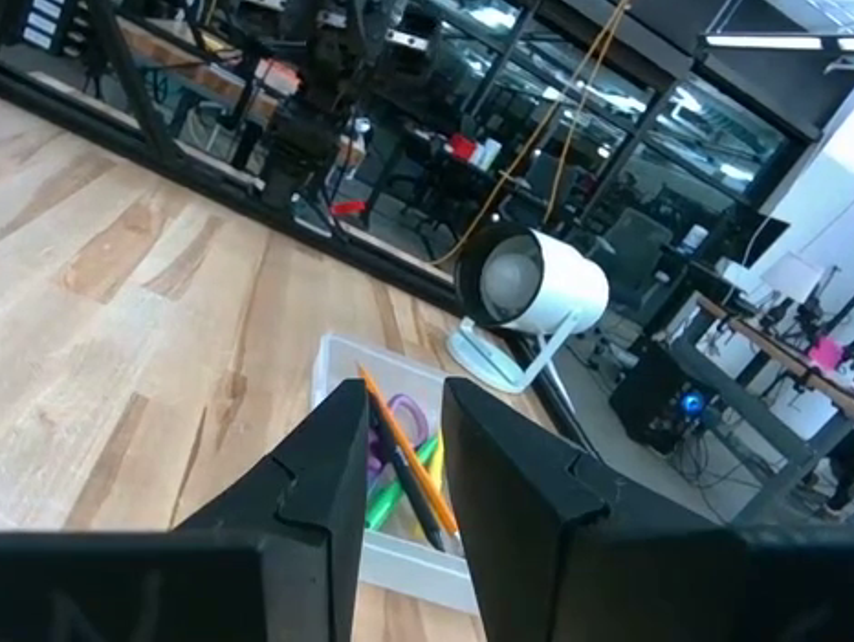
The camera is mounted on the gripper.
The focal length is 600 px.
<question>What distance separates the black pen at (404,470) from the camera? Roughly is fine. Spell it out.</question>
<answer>Thirty-nine centimetres.</answer>
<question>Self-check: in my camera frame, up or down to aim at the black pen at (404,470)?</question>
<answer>Down.</answer>
